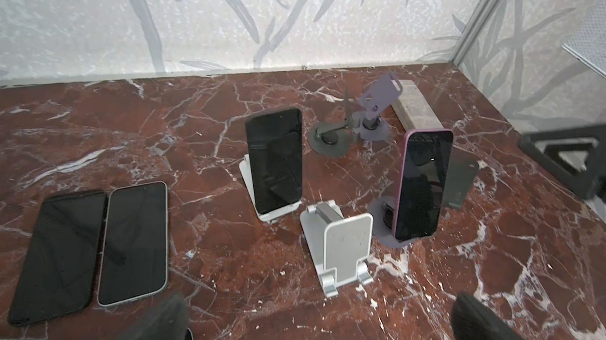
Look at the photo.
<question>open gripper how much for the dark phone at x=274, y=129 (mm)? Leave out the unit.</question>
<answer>70</answer>
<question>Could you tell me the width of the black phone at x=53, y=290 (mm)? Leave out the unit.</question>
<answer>83</answer>
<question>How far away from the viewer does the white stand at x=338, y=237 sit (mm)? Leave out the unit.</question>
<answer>318</answer>
